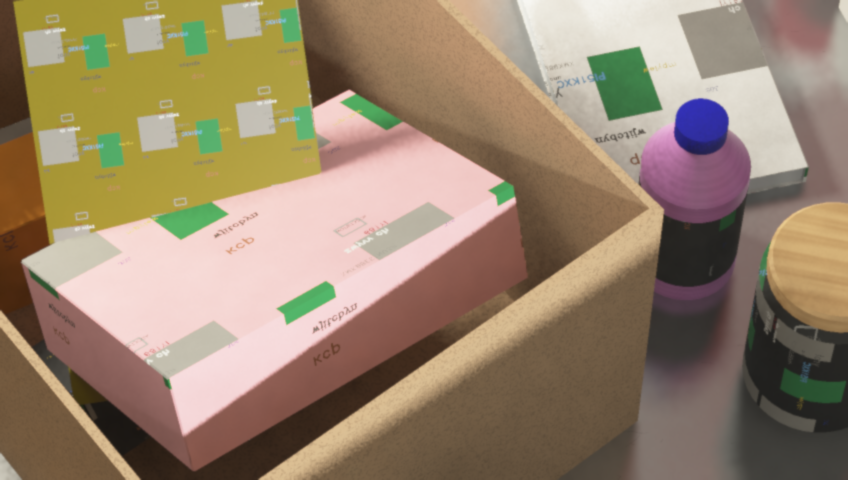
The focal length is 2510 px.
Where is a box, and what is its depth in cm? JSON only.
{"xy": [279, 283], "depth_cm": 127.7}
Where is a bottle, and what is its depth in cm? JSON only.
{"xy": [696, 198], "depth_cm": 141.2}
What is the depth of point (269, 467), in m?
1.435
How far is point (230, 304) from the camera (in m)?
1.269
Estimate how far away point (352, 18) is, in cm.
145.7
